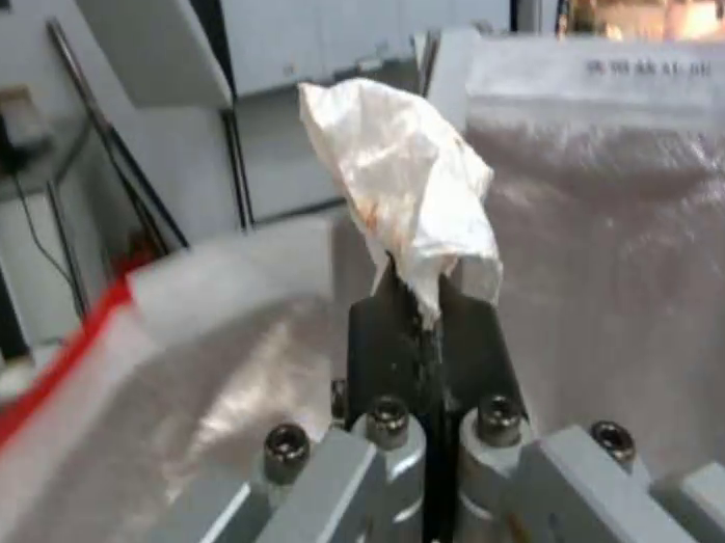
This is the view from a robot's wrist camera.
[INFO] less depth (the point at (33, 38) vs the point at (312, 172)): The point at (33, 38)
[INFO] estimated depth of the point at (19, 127): 1.66m
[INFO] dist the point at (312, 172) to the point at (33, 38): 1.38m
[INFO] the point at (420, 159) depth estimate: 0.14m
